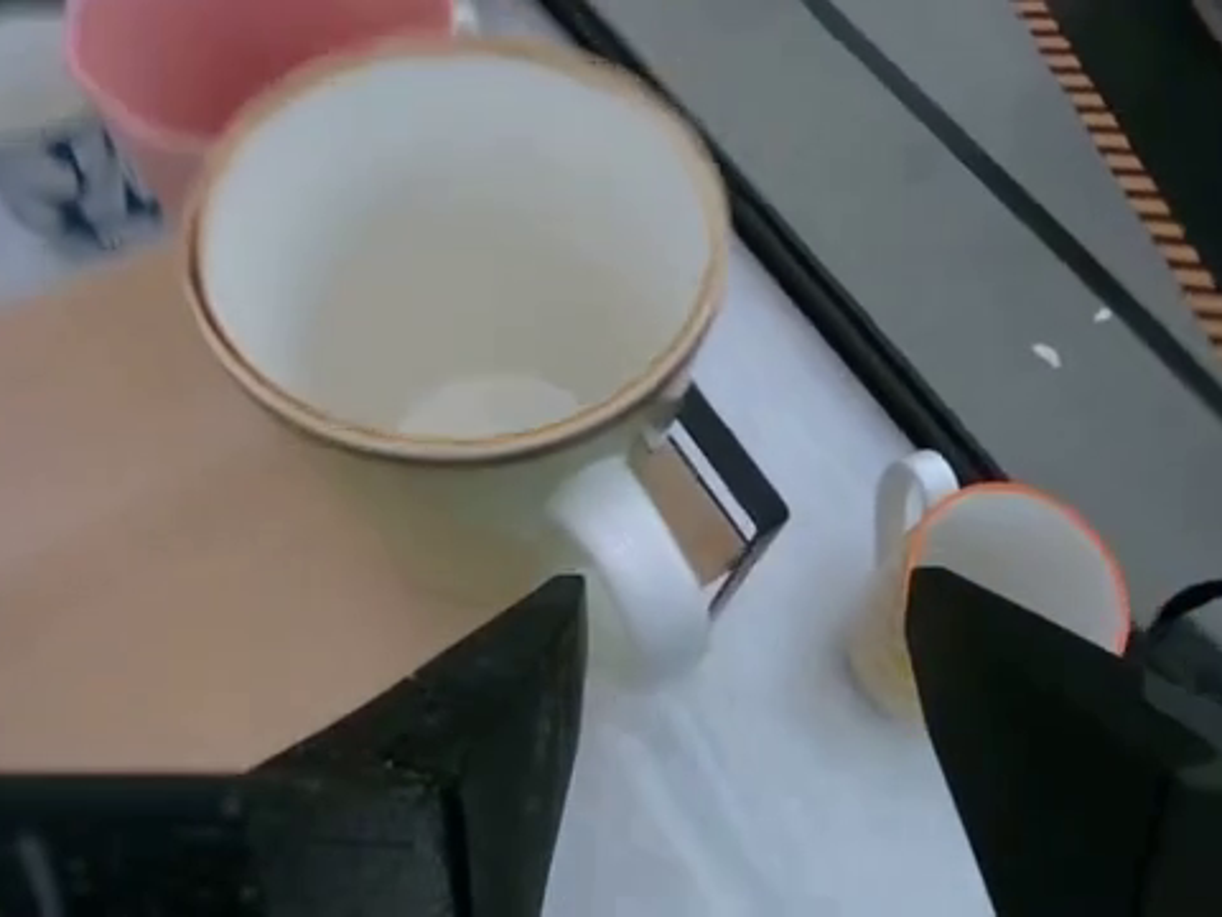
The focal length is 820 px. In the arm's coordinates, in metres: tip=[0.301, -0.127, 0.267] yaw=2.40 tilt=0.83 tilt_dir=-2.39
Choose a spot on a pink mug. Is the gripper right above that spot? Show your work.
Pink mug: at (174, 59)
Spot straight below the gripper: (701, 667)
Offset right in the picture ≈ -0.129 m
Offset up in the picture ≈ 0.147 m
Picture right, in the arm's axes = (cos(yaw), sin(yaw)) = (cos(2.40), sin(2.40)) = (-0.737, 0.675)
Picture up, in the arm's axes = (-sin(yaw), cos(yaw)) = (-0.675, -0.737)
Move = offset right × picture right + offset up × picture up = -0.129 × (-0.737, 0.675) + 0.147 × (-0.675, -0.737) = (-0.004, -0.195) m
New position = tip + move = (0.301, -0.127) + (-0.004, -0.195) = (0.297, -0.322) m
Distance to move = √((-0.004)² + (-0.195)²) = 0.195 m
Lined up (within 0.02 m)? 0.195 ≥ 0.02, so no
